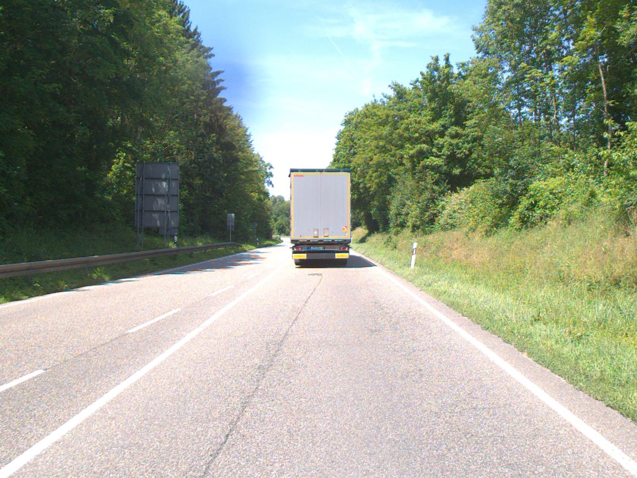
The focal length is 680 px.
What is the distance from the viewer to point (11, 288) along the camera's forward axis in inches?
678

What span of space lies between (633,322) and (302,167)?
1879 cm

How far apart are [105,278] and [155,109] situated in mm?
11713

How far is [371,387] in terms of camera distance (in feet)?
22.2

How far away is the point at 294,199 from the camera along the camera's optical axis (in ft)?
90.7

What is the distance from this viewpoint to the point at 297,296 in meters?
16.2

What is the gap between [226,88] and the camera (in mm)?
68870

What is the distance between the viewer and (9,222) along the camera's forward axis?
80.3 feet

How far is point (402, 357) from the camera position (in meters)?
8.35

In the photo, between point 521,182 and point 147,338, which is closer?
point 147,338

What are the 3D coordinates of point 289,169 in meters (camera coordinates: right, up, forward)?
(-1.16, 2.69, 27.72)

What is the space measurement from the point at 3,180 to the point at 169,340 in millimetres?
17131

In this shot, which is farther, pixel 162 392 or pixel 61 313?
pixel 61 313

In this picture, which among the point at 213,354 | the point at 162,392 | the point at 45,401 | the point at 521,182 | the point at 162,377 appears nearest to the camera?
the point at 45,401

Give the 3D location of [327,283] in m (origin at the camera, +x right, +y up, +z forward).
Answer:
(0.27, -1.26, 20.41)

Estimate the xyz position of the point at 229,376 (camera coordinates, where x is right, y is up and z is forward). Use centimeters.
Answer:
(-95, -140, 737)

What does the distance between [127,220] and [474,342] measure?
36.6 meters

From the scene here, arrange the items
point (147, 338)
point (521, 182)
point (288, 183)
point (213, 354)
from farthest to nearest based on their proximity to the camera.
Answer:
point (288, 183) → point (521, 182) → point (147, 338) → point (213, 354)

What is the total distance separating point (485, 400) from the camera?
20.6ft

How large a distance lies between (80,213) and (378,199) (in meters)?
43.9

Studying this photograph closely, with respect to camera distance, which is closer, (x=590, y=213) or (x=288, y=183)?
(x=590, y=213)

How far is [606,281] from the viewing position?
13.2 m

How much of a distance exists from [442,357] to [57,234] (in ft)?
85.2
